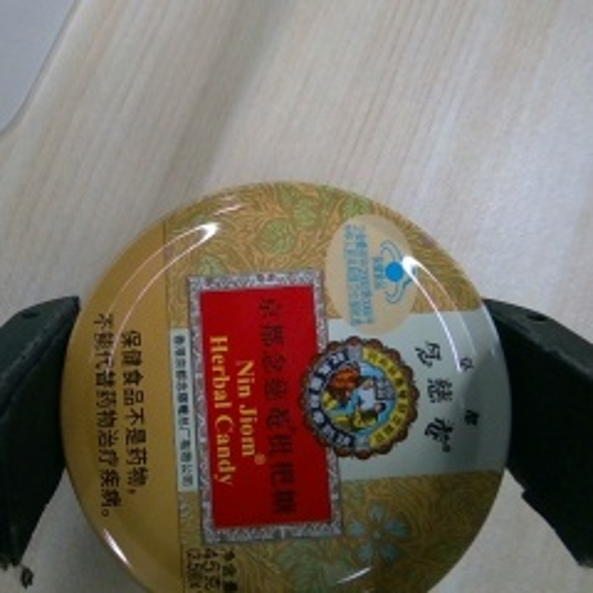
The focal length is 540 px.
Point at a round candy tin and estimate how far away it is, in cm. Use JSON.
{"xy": [287, 403], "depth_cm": 7.8}
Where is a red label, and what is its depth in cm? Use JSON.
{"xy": [268, 465], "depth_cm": 7.7}
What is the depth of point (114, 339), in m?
0.079
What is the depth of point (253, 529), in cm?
7.6
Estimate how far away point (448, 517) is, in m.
0.077
